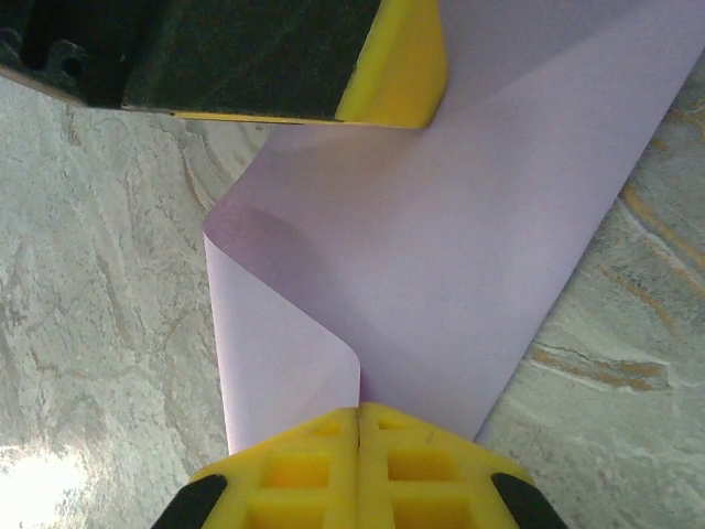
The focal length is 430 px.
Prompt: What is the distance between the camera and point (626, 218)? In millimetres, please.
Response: 87 millimetres, roughly.

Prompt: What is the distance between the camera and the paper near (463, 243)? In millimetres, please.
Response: 102 millimetres, roughly.

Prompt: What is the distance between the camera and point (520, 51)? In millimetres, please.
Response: 101 millimetres, roughly.

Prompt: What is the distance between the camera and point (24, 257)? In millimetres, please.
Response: 209 millimetres, roughly.

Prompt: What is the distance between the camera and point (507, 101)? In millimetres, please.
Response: 101 millimetres, roughly.

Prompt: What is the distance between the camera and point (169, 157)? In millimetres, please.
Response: 163 millimetres, roughly.

